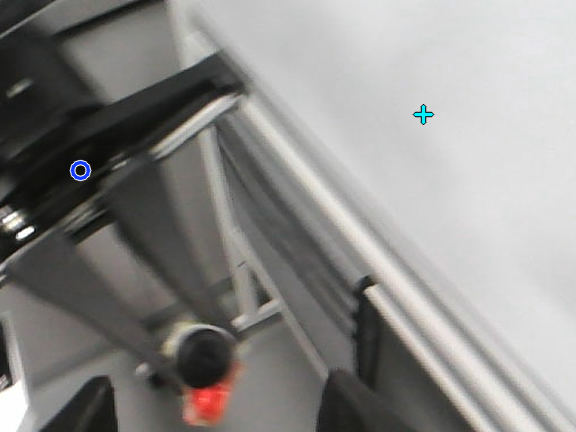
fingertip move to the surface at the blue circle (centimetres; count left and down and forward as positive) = 5, -3, 9
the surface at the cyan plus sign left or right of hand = right
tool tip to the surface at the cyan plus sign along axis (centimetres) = 23
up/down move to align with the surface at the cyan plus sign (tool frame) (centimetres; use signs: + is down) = -4
